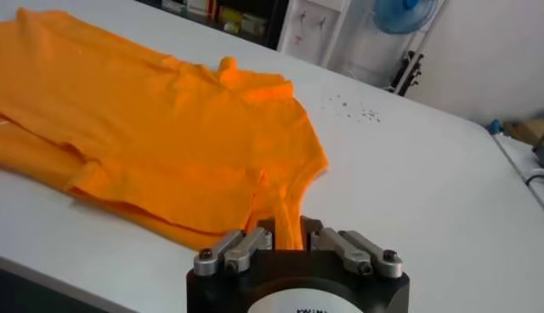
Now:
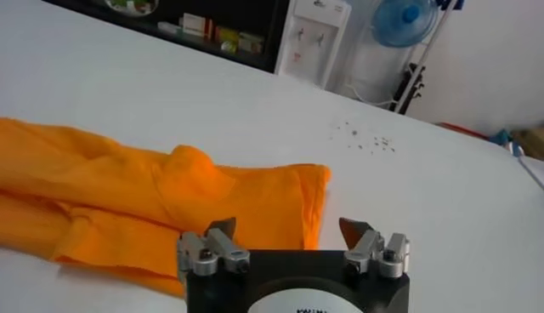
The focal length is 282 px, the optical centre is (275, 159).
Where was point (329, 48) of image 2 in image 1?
[330, 32]
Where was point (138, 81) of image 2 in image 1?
[152, 49]
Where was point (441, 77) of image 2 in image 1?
[439, 66]
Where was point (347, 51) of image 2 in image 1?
[348, 36]
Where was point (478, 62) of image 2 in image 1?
[476, 52]
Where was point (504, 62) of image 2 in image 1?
[500, 53]
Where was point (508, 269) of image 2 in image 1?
[464, 216]
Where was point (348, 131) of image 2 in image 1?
[338, 102]
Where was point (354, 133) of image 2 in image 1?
[344, 104]
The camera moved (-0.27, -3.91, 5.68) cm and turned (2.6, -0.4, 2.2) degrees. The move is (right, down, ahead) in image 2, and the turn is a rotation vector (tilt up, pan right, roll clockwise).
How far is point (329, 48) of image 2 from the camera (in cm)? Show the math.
In image 1: (330, 32)
Lens distortion: small
With the camera's turn undone = (330, 32) rotated by (-2.6, 0.4, -2.2) degrees = (326, 45)
Shift in x = 326 - 329 = -3 px, too small to triangulate
Estimated depth ≈ 144.0 cm
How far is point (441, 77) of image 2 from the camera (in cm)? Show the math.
In image 1: (439, 66)
Lens distortion: small
With the camera's turn undone = (439, 66) rotated by (-2.6, 0.4, -2.2) degrees = (436, 73)
Shift in x = 436 - 441 = -5 px, too small to triangulate
Estimated depth ≈ 171.1 cm
